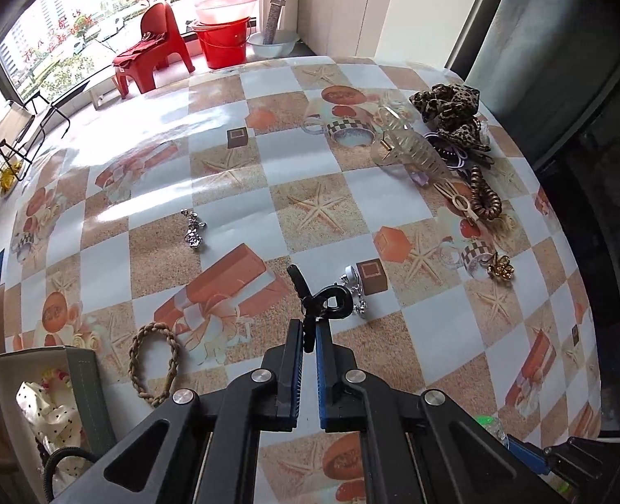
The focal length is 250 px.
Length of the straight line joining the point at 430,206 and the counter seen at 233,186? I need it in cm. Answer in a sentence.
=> The 3D distance between the point at 430,206 and the counter seen at 233,186 comes to 17.6 cm.
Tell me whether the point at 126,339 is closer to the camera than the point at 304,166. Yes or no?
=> yes
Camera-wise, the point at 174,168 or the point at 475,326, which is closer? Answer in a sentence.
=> Between the point at 174,168 and the point at 475,326, the one more in the foreground is the point at 475,326.
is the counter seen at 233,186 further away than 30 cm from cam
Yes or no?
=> no
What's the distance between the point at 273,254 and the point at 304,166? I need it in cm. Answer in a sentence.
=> The estimated distance from the point at 304,166 to the point at 273,254 is 8.6 cm.
